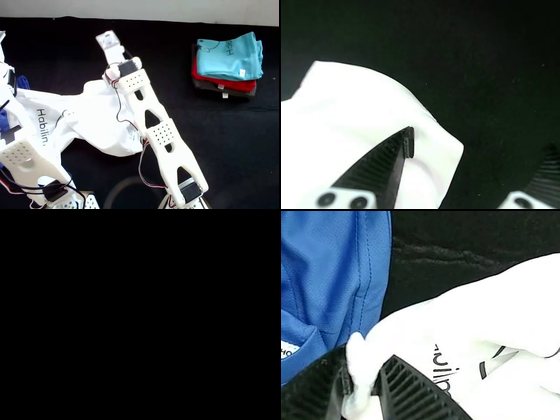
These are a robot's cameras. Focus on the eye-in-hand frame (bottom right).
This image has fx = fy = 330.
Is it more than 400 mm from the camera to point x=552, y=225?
No.
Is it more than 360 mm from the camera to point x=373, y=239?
No.
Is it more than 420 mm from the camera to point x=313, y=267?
No.
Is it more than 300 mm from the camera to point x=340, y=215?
No.
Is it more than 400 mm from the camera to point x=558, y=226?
No.
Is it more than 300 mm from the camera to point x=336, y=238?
No.
